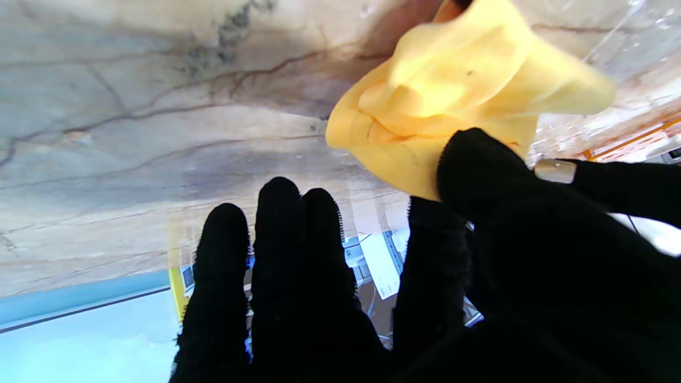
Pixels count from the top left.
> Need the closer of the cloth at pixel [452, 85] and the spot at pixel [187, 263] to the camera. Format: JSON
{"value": "cloth at pixel [452, 85]"}
